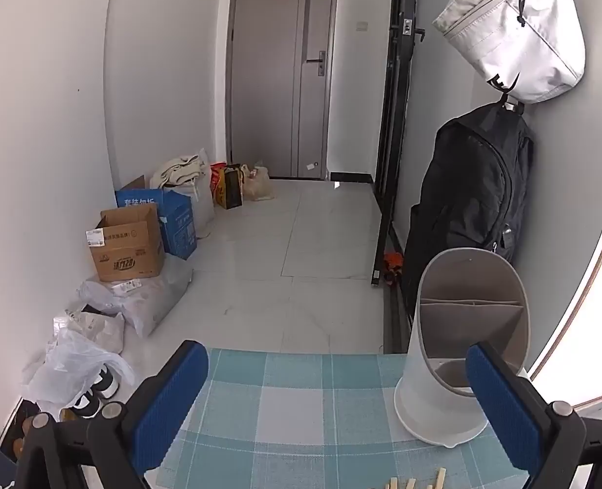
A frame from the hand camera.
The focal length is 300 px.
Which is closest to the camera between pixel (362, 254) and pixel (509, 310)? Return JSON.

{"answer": "pixel (509, 310)"}

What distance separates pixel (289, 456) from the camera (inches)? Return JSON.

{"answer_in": 9.4}

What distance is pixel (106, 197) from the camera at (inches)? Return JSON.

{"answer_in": 41.3}

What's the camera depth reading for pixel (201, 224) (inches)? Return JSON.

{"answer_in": 58.7}

